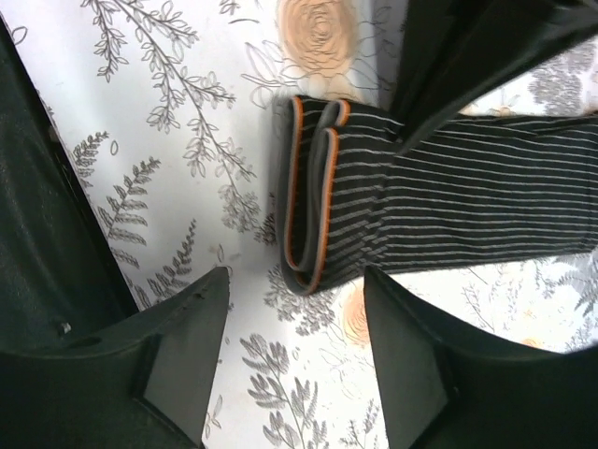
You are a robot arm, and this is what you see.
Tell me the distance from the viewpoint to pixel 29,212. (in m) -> It's roughly 0.129 m from the lens.
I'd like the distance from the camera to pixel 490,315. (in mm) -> Approximately 260 mm.
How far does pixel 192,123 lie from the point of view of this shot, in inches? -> Pixel 192,123 sits about 5.8 in away.
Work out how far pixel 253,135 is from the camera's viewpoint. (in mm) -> It's about 158 mm away.
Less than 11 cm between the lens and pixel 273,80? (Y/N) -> N
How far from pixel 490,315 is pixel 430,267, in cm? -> I'd say 8.9 cm.
